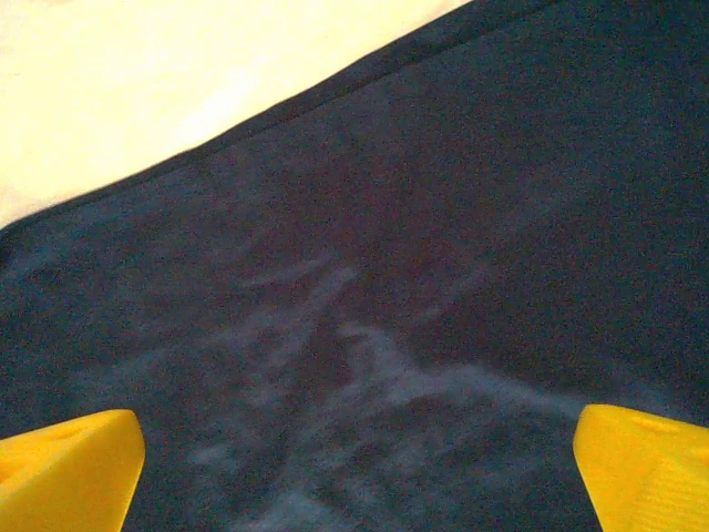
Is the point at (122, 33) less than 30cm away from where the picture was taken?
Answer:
Yes.
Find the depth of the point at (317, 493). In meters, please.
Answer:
I'd say 0.211m.
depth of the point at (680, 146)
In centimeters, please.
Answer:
16.2cm or so.
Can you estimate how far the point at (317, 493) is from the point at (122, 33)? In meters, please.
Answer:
I get 0.233m.
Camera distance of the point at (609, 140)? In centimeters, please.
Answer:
Close to 16.6cm.
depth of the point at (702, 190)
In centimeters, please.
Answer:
Roughly 16.3cm from the viewpoint.
